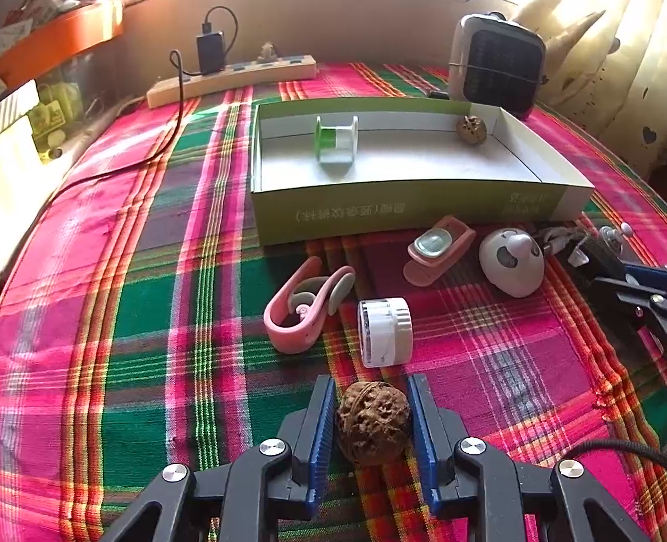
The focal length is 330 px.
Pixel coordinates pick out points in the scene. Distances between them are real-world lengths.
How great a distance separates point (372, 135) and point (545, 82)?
55.6 cm

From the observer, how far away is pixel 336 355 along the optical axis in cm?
14.0

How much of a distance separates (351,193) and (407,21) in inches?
22.60

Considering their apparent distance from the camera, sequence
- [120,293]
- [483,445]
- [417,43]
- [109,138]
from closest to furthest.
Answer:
1. [483,445]
2. [120,293]
3. [109,138]
4. [417,43]

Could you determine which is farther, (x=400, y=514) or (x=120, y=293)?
(x=120, y=293)

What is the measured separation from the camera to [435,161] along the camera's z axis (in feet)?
0.828

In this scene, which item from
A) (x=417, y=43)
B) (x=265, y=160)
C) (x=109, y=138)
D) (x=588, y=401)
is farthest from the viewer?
(x=417, y=43)

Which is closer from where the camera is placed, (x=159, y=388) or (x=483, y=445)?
(x=483, y=445)

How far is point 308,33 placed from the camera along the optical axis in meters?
0.504

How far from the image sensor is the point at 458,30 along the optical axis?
0.290 metres

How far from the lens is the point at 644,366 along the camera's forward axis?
4.92 inches

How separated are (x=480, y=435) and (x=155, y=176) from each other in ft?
0.967

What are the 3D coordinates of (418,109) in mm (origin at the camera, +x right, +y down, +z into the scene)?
(75, -155, 276)

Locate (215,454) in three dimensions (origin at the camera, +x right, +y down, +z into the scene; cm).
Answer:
(-4.9, 7.1, 11.0)

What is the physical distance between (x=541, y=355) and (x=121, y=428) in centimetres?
20.5

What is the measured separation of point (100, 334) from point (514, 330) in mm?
222

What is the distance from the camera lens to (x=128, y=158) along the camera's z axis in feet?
0.903

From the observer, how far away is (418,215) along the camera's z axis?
0.602 ft

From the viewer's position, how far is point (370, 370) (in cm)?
13.5

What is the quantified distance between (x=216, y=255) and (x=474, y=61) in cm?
34.9

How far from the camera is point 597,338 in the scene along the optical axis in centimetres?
14.0

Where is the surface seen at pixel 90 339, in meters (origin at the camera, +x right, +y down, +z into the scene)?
(-0.138, 0.034, 0.143)
